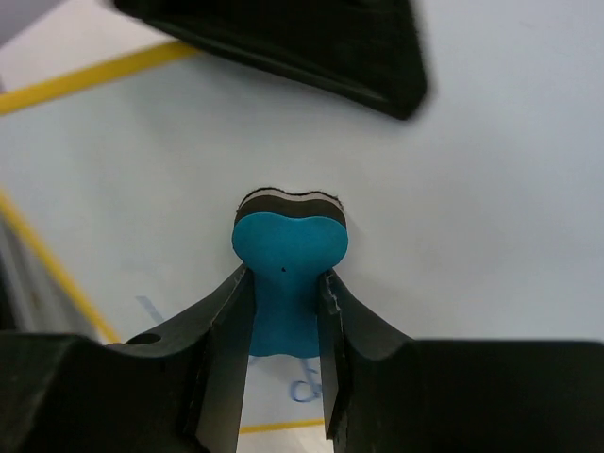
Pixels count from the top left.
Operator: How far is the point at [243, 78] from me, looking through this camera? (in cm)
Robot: approximately 11.7 centimetres
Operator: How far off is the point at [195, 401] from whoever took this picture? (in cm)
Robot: approximately 6.3 centimetres
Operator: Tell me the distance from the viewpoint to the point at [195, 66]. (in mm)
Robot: approximately 114 millimetres
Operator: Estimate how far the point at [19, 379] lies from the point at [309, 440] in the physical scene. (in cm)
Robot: approximately 22.1 centimetres
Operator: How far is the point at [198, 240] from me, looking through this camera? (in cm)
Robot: approximately 14.7 centimetres
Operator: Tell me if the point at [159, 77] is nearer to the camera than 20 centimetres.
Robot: yep
